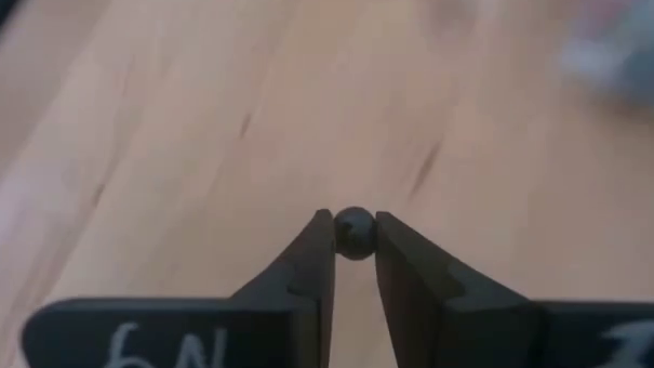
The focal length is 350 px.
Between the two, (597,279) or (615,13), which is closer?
(597,279)

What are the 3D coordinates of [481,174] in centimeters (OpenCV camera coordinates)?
(6.9, -0.4, 15.6)

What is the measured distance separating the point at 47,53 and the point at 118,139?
62 millimetres

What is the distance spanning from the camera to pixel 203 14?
6.83 inches

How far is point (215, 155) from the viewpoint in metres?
0.154

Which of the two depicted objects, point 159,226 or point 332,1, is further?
point 332,1

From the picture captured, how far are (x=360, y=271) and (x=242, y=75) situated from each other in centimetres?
10.6

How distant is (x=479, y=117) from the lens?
0.534ft

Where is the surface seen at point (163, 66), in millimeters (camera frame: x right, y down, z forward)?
(-79, -57, 165)

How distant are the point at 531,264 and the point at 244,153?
13.2cm

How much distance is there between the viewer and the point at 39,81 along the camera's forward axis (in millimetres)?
161

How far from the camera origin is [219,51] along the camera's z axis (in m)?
0.168

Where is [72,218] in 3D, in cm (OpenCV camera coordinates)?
(-10.9, 1.5, 14.6)

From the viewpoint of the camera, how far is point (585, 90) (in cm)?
16.8

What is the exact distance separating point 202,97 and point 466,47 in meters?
0.130

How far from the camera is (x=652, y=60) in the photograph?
0.166 metres

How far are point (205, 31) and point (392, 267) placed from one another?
0.495 ft

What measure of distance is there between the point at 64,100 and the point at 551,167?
0.747ft

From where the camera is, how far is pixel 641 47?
170 mm

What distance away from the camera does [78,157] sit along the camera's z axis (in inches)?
6.00

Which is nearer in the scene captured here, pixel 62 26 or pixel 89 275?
pixel 89 275
